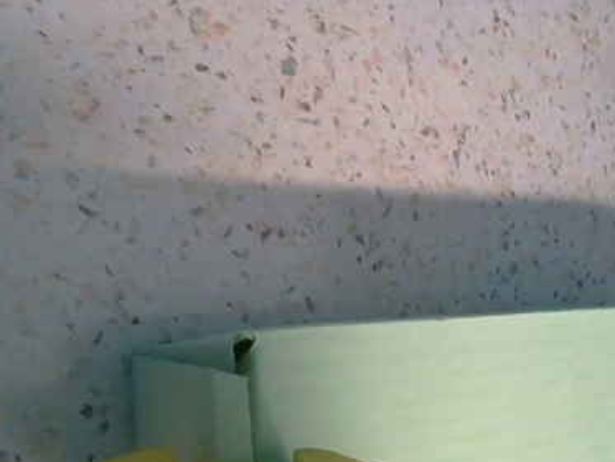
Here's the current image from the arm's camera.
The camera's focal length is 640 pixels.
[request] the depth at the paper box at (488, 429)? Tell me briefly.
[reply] 0.118 m, roughly.
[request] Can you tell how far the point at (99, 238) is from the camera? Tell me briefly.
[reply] 0.119 m, roughly.
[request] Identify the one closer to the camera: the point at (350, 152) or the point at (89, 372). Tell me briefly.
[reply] The point at (89, 372) is nearer.
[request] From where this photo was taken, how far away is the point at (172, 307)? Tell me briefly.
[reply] Its depth is about 0.126 m.
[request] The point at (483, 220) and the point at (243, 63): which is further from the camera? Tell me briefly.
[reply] My answer is the point at (483, 220).
